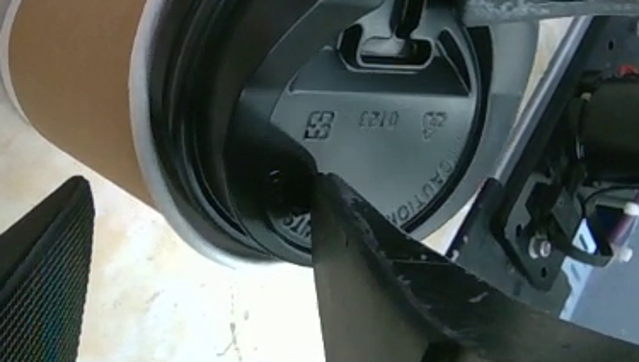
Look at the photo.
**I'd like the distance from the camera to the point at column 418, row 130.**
~15.4 cm

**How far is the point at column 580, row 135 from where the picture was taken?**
~45.1 cm

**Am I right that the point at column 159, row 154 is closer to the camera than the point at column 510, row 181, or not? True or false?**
true

